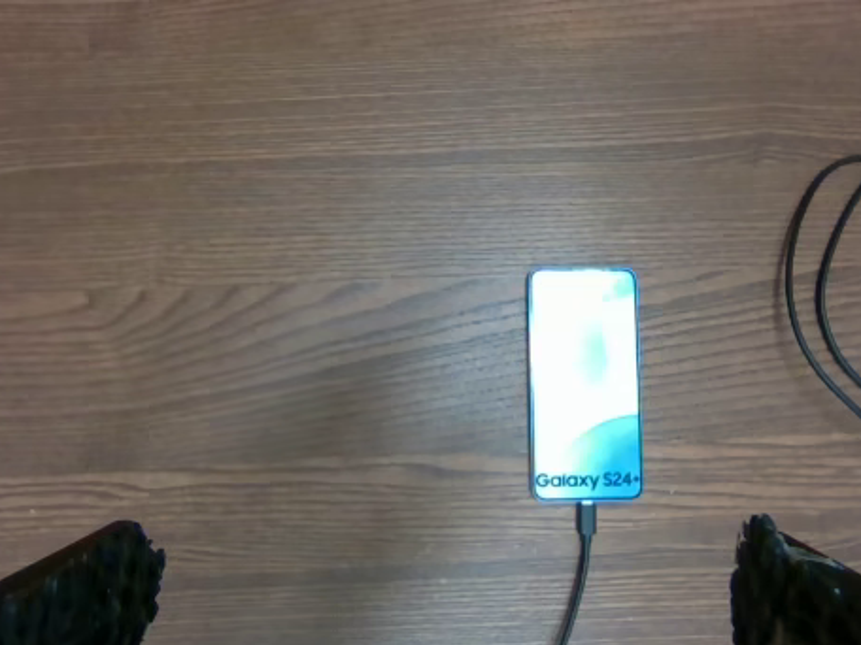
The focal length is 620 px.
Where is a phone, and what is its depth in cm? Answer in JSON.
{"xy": [584, 300], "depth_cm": 41.9}
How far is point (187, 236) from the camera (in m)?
0.42
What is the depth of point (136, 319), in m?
0.41
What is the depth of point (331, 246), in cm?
42.6
